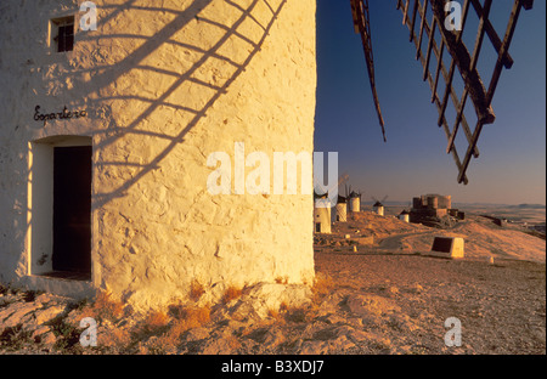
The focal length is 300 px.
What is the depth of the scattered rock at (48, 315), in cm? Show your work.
Edges: (35, 321), (65, 306)
True span ≈ 41.2 cm
Span in the image = √((65 − 35)² + (321 − 306)²) = 34 px
Depth = focal length × true span / span in the image = 300 × 41.2 / 34 = 363.5 cm
